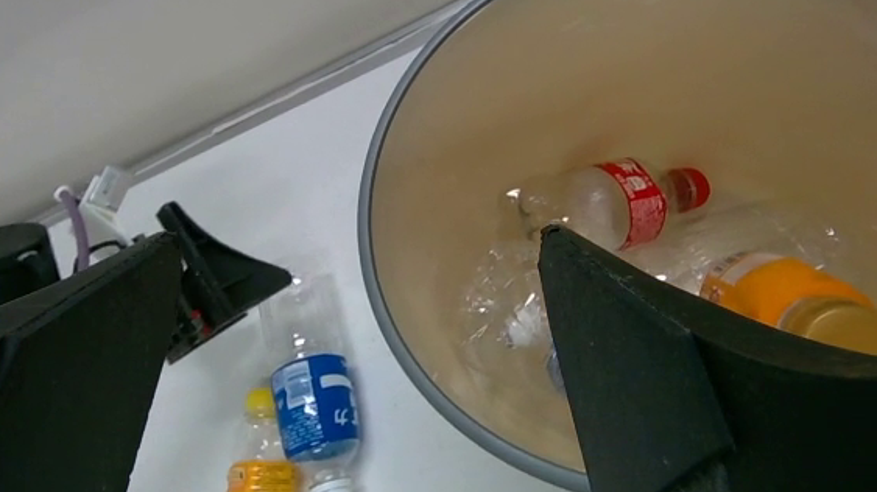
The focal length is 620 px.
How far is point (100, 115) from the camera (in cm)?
75.3
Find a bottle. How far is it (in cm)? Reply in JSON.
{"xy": [301, 324], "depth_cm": 57.8}
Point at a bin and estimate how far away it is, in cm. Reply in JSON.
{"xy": [709, 47], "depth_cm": 31.2}
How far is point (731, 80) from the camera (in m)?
0.323
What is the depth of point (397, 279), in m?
0.287
